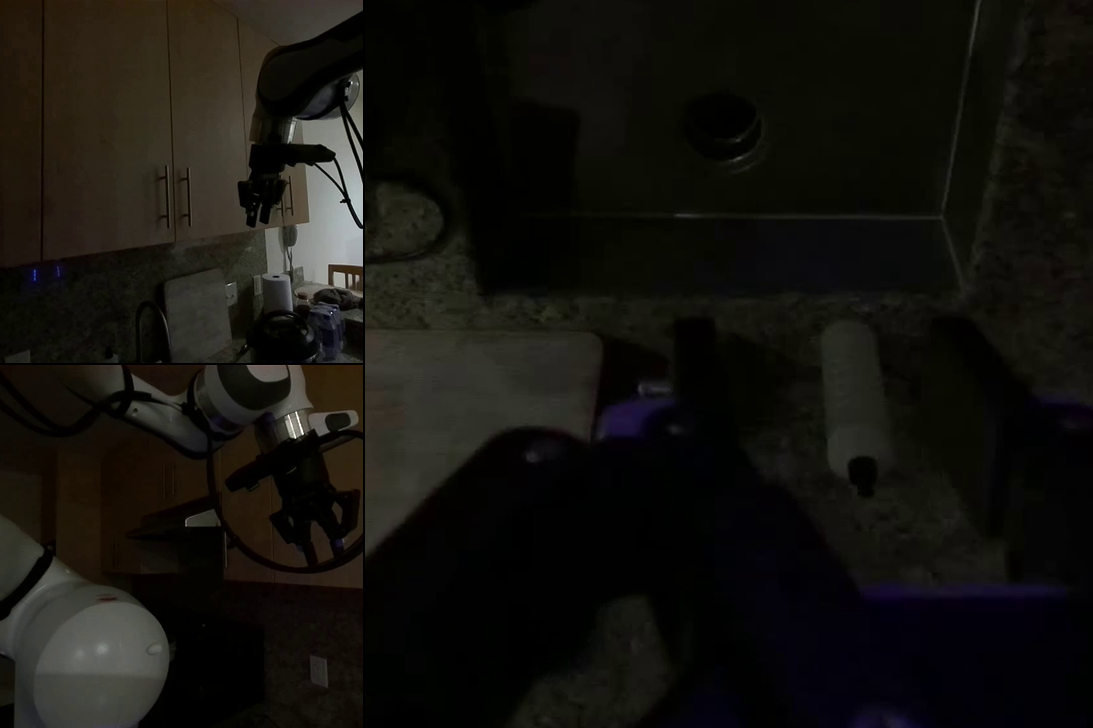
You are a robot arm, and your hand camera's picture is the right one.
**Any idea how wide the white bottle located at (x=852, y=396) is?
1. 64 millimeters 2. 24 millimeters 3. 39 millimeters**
1

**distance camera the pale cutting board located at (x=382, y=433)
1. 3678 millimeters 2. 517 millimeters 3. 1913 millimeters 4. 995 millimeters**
4

